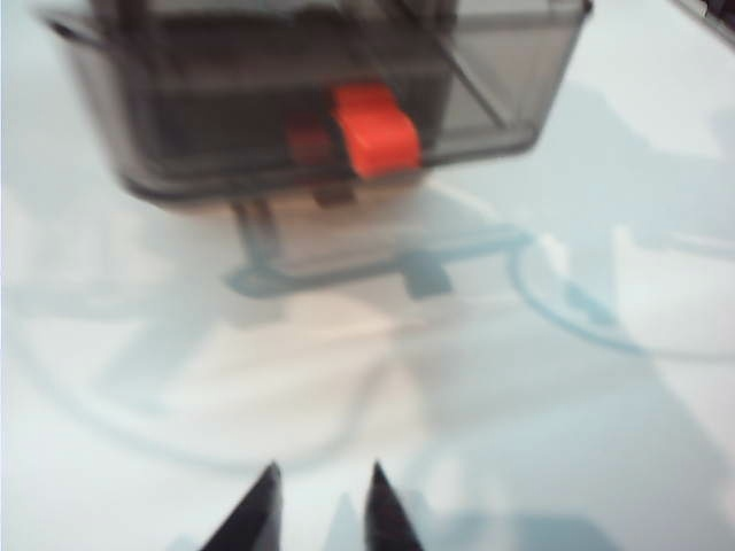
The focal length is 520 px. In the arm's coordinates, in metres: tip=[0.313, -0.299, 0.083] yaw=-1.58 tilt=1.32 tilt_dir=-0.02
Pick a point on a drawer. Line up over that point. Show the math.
Drawer: pixel (333, 103)
Spot straight below the gripper: below the image
Gap right in the image ≈ -0.007 m
Gap up in the image ≈ 0.093 m
Image right, in the arm's axes = (cos(yaw), sin(yaw)) = (cos(-1.58), sin(-1.58)) = (-0.009, -1.000)
Image up, in the arm's axes = (-sin(yaw), cos(yaw)) = (1.000, -0.009)
Move = gap right × image right + gap up × image up = -0.007 × (-0.009, -1.000) + 0.093 × (1.000, -0.009) = (0.093, 0.006) m
Goal = tip + move = (0.313, -0.299) + (0.093, 0.006) = (0.406, -0.293) m
Distance to move = √(0.093² + 0.006²) = 0.093 m
Lined up already (within 0.02 m)? 0.093 ≥ 0.02, so no
